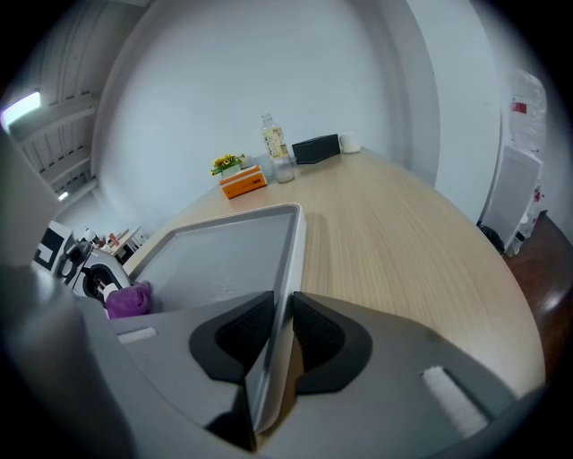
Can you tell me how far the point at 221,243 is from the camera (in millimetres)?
210

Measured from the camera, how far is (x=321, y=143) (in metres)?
0.53

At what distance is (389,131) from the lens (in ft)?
1.75

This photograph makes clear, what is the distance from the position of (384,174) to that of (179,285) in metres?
0.47

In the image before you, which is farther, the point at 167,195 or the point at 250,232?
the point at 167,195

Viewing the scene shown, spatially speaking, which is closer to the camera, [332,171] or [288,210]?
[288,210]

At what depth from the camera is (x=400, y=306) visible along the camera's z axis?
83 mm

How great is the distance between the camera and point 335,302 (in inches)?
3.28

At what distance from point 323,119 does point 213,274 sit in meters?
0.83

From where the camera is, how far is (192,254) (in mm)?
205

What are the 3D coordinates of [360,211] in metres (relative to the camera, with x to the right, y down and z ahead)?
(0.118, -0.026, 0.201)

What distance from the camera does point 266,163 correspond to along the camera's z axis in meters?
0.52

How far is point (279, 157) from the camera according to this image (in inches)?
14.92

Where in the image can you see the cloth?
[128,298]

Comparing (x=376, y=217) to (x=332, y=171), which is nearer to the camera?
(x=376, y=217)

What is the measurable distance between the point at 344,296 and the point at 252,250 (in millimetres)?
126

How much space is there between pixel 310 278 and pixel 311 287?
0.01 meters

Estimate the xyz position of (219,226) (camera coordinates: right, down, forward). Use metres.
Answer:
(-0.139, -0.002, 0.264)
